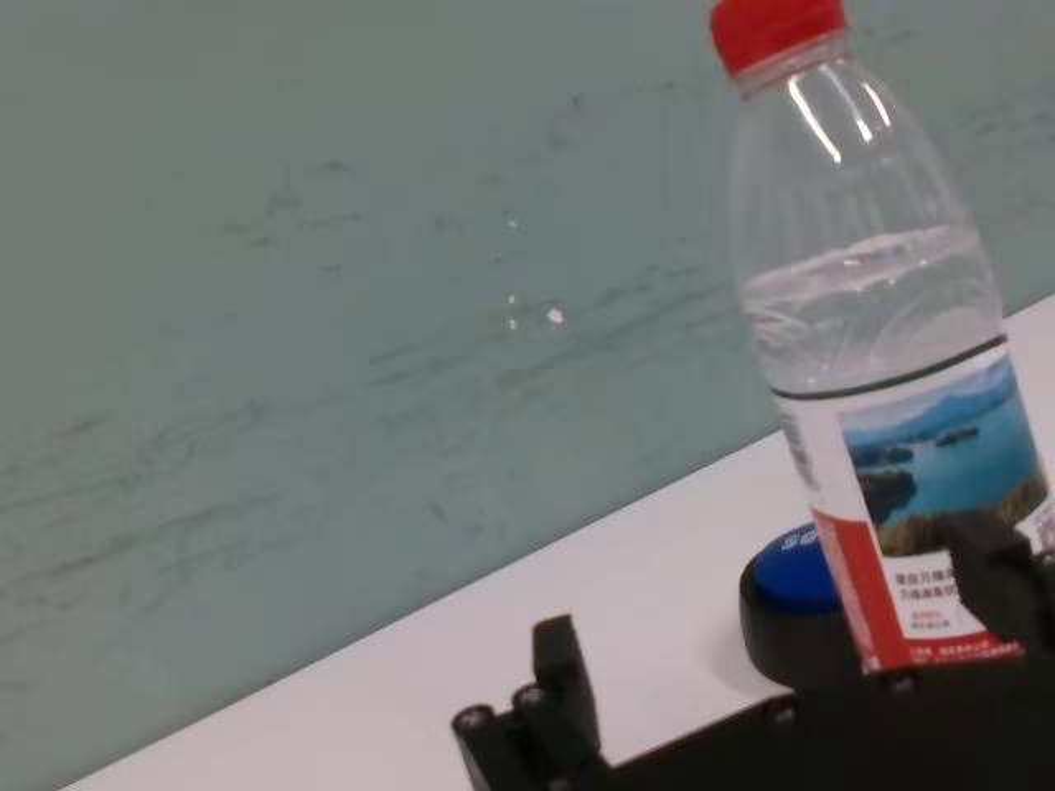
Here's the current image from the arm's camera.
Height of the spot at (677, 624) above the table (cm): 0.0
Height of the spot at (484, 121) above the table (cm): 23.6
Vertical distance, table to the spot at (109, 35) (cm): 32.7
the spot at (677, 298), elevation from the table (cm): 10.3
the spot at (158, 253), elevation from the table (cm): 22.6
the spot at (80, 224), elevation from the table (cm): 25.0
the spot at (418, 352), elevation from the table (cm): 13.3
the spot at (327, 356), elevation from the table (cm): 14.9
